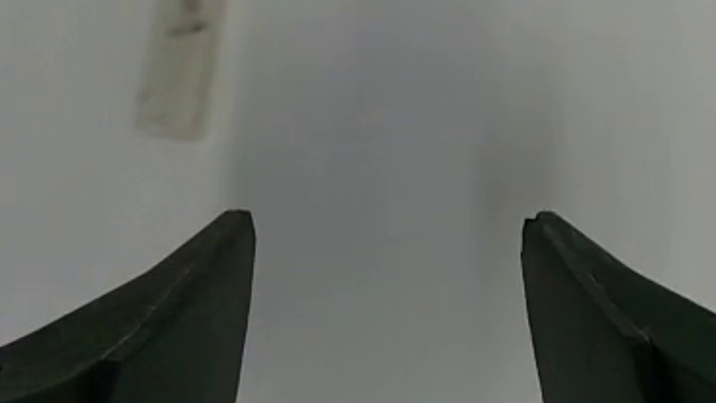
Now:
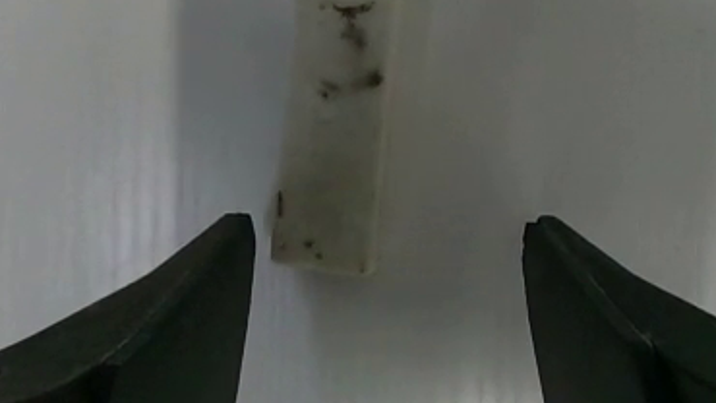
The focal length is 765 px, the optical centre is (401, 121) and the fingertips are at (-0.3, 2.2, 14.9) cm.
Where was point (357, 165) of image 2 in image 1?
[190, 72]
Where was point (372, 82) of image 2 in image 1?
[202, 29]
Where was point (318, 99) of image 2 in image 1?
[167, 38]
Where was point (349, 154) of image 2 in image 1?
[184, 67]
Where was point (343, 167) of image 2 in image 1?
[180, 74]
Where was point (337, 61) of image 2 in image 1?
[182, 15]
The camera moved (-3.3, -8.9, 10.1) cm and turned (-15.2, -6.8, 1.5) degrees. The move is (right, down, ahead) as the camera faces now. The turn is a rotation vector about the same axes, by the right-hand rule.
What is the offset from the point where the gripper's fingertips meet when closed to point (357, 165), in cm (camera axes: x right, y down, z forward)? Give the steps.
Same point in image 1: (190, 72)
Lens distortion: small
With the camera's turn undone = (190, 72) rotated by (15.2, 6.8, -1.5) degrees = (273, -132)
Shift in y = -132 − 165 = -297 px
Pixels from centre = -132 − 121 = -253 px
Depth = (focal length × move down − pixels from centre × move ahead) / shift = (765 × (-8.9) − (-253) × 10.1) / (-297) = (-6808.5 − (-2555.3)) / (-297) = -4253.2 / (-297) = 14.3 cm
Right of the camera = (x − centre x) × depth / focal length = (357 − 401) × 14.3 / 765 = -0.8 cm
Down from the camera = (y − centre y) × depth / focal length = (165 − 121) × 14.3 / 765 = 0.8 cm
Offset = (right, down, depth) − fingertips = (-0.8, 0.8, 14.3) − (-0.3, 2.2, 14.9) = (-0.5, -1.4, -0.6) cm
If I closed now, would that point be between the fingertips? maybe
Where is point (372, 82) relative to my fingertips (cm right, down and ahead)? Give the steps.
Same point in image 1: (202, 29)
Lens distortion: small
With the camera's turn undone = (202, 29) rotated by (15.2, 6.8, -1.5) degrees = (282, -180)
Shift in y = -180 − 82 = -262 px
Pixels from centre = -180 − 121 = -301 px
Depth = (focal length × move down − pixels from centre × move ahead) / shift = (765 × (-8.9) − (-301) × 10.1) / (-262) = (-6808.5 − (-3040.1)) / (-262) = -3768.4 / (-262) = 14.4 cm
Right of the camera = (x − centre x) × depth / focal length = (372 − 401) × 14.4 / 765 = -0.5 cm
Down from the camera = (y − centre y) × depth / focal length = (82 − 121) × 14.4 / 765 = -0.7 cm
Offset = (right, down, depth) − fingertips = (-0.5, -0.7, 14.4) − (-0.3, 2.2, 14.9) = (-0.2, -2.9, -0.5) cm
If I closed now, would that point be between the fingertips? no
